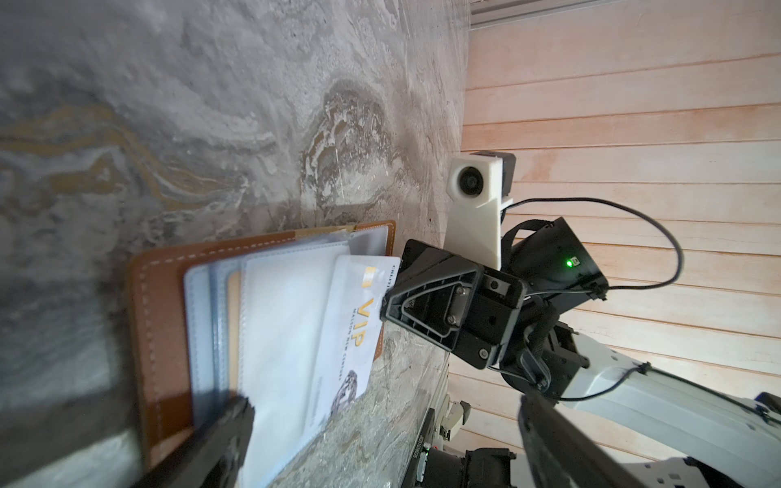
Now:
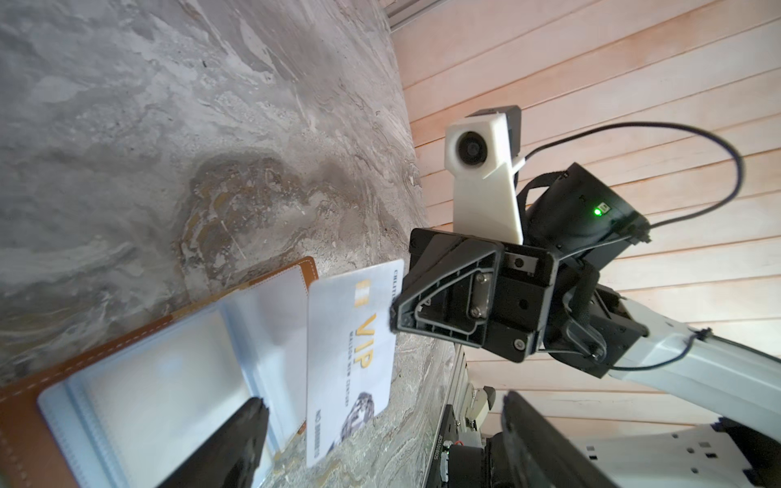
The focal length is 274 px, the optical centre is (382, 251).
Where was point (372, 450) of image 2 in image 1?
[380, 432]
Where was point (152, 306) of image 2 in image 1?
[274, 211]
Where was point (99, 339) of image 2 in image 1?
[231, 227]
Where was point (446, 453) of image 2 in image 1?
[425, 454]
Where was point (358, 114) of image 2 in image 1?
[436, 96]
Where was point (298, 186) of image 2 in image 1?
[389, 145]
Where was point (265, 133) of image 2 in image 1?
[380, 78]
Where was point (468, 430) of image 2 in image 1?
[440, 438]
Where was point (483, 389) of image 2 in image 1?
[460, 404]
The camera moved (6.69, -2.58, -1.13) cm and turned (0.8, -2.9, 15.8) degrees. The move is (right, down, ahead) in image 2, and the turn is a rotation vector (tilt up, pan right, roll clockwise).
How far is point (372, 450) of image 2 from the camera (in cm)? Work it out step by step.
Same point in image 1: (380, 432)
Lens distortion: small, but non-square pixels can throw off triangulation
Estimated depth ≈ 27.5 cm
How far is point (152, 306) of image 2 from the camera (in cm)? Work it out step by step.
Same point in image 1: (274, 211)
Lens distortion: small
With the camera's turn undone = (274, 211) rotated by (-0.8, 2.9, -15.8) degrees = (284, 244)
Shift in x = 284 − 152 = 132 px
Pixels from centre = 284 − 382 = -98 px
Depth = (focal length × move right − pixels from centre × move ahead) / shift = (274 × 6.69 − (-98) × (-1.13)) / 132 = (1833.06 − 110.74) / 132 = 1722.32 / 132 = 13.0 cm
